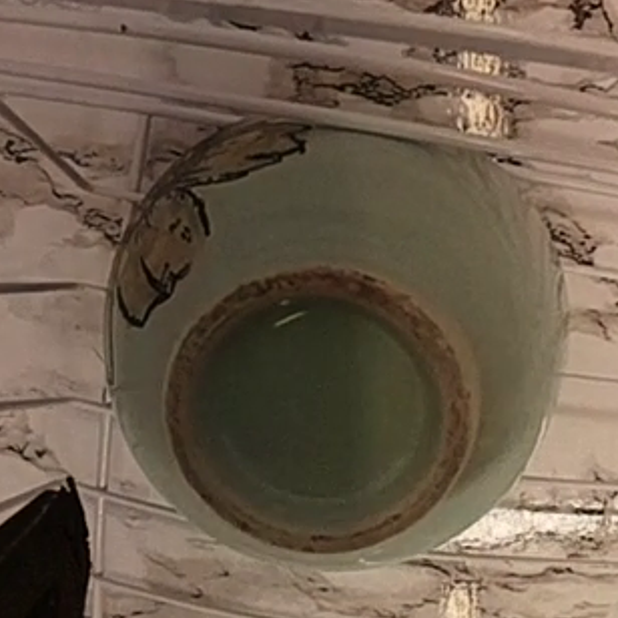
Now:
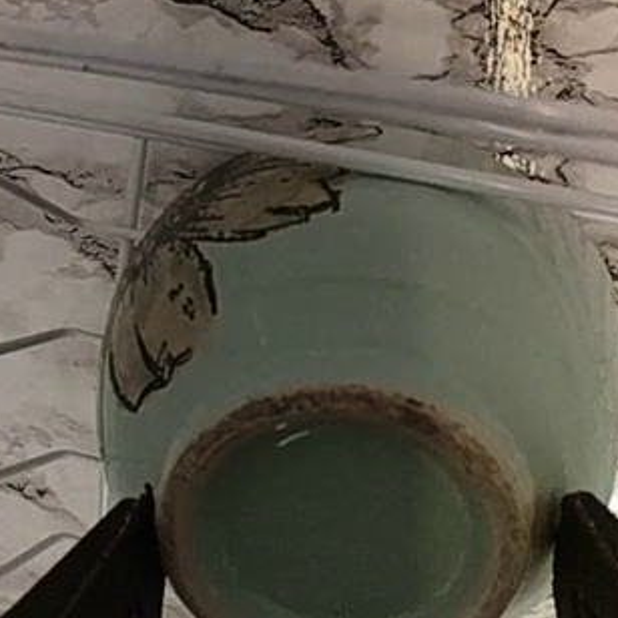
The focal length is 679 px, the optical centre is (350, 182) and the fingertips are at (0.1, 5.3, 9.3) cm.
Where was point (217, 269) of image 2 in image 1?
[208, 204]
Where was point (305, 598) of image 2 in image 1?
[283, 468]
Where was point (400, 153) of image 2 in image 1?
[357, 110]
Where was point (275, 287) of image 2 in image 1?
[256, 212]
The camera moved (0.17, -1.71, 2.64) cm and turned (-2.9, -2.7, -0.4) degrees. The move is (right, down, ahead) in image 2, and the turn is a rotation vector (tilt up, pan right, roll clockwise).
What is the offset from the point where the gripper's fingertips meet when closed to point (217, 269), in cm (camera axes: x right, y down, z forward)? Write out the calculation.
In image 1: (208, 204)
Lens distortion: small
With the camera's turn undone = (208, 204) rotated by (2.9, 2.7, 0.4) degrees = (241, 169)
Shift in y = 169 - 269 = -100 px
Pixels from centre = 169 - 182 = -13 px
Depth = (focal length × move down - pixels from centre × move ahead) / shift = (679 × (-1.71) - (-13) × 2.64) / (-100) = (-1161.09 - (-34.32)) / (-100) = -1126.77 / (-100) = 11.3 cm
Right of the camera = (x - centre x) × depth / focal length = (217 - 350) × 11.3 / 679 = -2.2 cm
Down from the camera = (y - centre y) × depth / focal length = (269 - 182) × 11.3 / 679 = 1.4 cm
Offset = (right, down, depth) - fingertips = (-2.2, 1.4, 11.3) - (0.1, 5.3, 9.3) = (-2.3, -3.9, 2.0) cm
If I closed now, would that point be between the fingertips? no
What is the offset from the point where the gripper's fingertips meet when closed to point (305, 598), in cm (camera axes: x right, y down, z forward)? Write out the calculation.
In image 1: (283, 468)
Lens distortion: too large to triangulate
Estimated depth ≈ 8.6 cm
Right of the camera ≈ -0.6 cm
Down from the camera ≈ 6.0 cm
Offset = (right, down, depth) - fingertips = (-0.6, 6.0, 8.6) - (0.1, 5.3, 9.3) = (-0.7, 0.7, -0.7) cm
If I closed now, would that point be between the fingertips? yes
